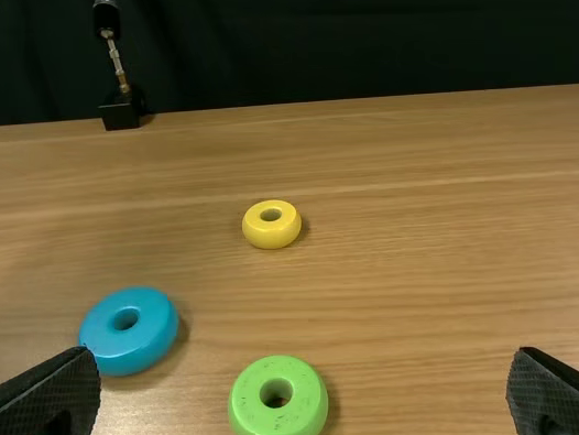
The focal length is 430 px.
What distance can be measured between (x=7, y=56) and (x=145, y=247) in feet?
1.748

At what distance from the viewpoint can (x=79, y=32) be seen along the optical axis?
65.5 cm

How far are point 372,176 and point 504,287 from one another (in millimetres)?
176

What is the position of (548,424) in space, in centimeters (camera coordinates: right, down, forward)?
(4.9, 3.9, 7.9)

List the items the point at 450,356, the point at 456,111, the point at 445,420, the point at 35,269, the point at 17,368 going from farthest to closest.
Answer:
the point at 456,111
the point at 35,269
the point at 17,368
the point at 450,356
the point at 445,420

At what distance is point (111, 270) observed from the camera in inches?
13.70

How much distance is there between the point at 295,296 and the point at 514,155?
0.966 ft

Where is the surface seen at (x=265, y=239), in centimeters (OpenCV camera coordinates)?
(-1.9, 1.8, 34.4)

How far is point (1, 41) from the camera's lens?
66.9 centimetres

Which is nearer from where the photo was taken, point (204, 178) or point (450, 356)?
point (450, 356)

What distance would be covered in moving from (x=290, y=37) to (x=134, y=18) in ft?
0.775

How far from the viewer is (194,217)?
0.398m

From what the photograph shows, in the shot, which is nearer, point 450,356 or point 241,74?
point 450,356

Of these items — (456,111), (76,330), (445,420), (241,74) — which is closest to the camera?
(445,420)

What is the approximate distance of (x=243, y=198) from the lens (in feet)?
1.370

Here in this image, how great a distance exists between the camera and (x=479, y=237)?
343 mm

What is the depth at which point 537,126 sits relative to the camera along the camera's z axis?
0.490 metres

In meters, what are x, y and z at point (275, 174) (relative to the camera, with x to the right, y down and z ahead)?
(-0.014, -0.045, 0.448)

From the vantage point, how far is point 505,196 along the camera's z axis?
0.384 metres

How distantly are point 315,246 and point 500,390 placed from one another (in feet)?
0.550

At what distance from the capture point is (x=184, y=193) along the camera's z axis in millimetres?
434

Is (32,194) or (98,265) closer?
(98,265)

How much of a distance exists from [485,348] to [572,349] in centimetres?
5.2
